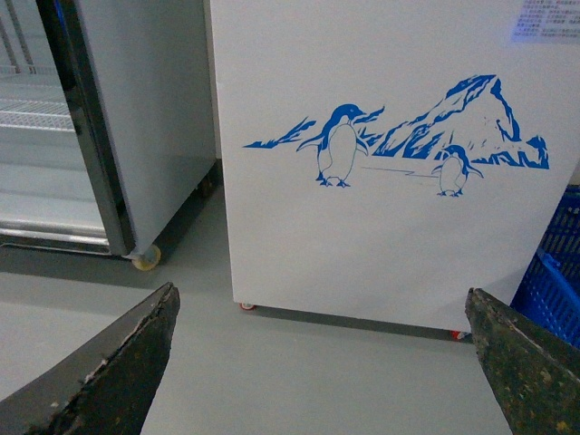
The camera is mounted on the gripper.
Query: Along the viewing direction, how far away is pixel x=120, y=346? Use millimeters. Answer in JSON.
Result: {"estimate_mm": 73}
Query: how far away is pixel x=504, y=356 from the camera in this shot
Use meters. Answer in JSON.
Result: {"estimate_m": 0.083}
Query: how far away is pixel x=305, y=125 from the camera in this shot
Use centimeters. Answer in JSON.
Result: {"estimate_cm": 51.1}
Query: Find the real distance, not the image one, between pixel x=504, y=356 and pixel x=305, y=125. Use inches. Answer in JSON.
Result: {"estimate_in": 18.1}
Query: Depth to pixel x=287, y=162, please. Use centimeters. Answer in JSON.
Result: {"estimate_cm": 54.2}
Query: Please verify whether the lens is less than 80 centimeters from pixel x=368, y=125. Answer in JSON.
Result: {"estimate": true}
